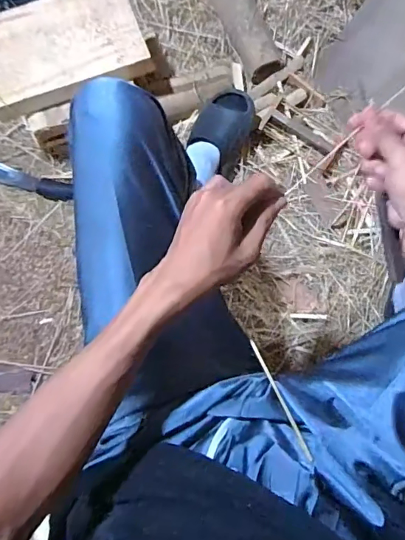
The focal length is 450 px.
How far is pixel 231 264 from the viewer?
1.211 feet

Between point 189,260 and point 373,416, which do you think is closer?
point 189,260

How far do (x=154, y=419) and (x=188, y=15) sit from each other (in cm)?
87.3

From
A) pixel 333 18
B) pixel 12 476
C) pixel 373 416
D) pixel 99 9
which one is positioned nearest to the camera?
pixel 12 476

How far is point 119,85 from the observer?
0.442 meters

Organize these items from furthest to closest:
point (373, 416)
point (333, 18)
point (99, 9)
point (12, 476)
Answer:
point (333, 18)
point (99, 9)
point (373, 416)
point (12, 476)

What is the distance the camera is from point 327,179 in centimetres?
86.1

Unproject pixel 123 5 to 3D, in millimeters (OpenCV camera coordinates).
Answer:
(-139, -475, 788)

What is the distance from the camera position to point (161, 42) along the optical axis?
3.180 feet

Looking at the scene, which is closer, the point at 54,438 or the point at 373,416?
the point at 54,438

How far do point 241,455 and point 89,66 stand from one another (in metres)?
0.664

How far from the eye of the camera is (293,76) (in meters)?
0.908

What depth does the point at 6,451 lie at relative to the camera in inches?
14.74

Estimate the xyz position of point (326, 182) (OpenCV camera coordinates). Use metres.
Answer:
(0.250, -0.176, 0.862)

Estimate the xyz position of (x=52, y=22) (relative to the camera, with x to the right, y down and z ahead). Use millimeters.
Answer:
(-263, -445, 810)

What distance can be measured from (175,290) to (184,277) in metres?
0.013

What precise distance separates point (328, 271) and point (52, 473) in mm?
588

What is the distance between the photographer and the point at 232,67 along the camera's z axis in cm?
91.7

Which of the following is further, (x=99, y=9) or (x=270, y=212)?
(x=99, y=9)

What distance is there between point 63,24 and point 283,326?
2.196 feet

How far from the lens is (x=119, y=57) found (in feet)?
2.552

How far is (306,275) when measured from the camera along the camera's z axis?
0.845 meters

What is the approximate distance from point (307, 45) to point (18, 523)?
0.941 metres
